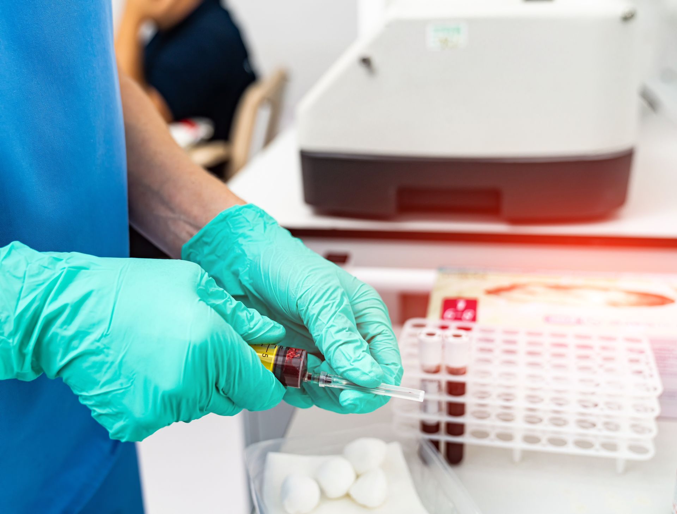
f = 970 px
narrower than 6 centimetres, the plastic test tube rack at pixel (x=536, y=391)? No.
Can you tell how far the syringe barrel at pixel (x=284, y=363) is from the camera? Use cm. About 63 centimetres.
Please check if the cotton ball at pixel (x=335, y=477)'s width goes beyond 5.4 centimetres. No.
